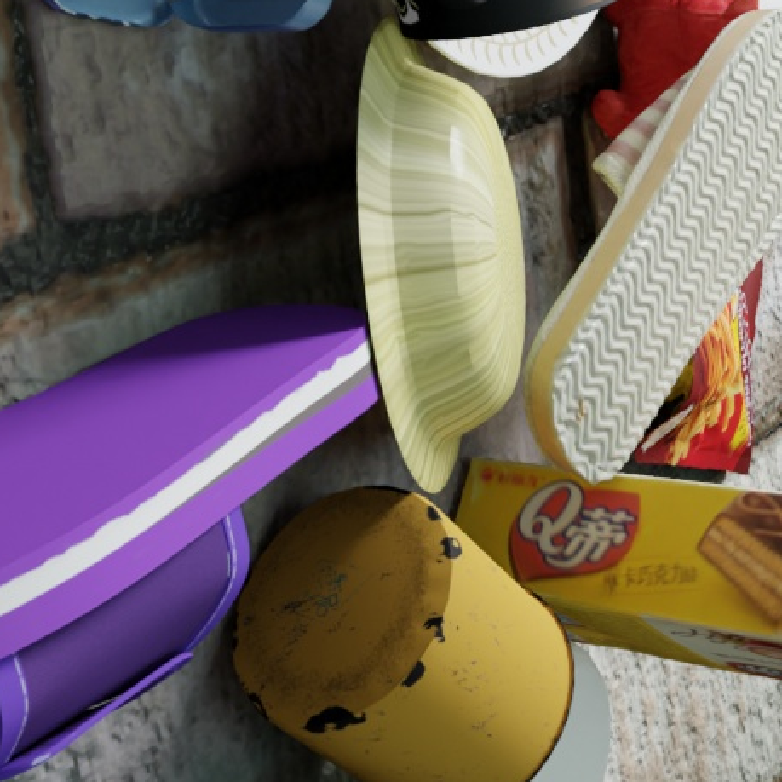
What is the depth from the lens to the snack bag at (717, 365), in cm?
86.1
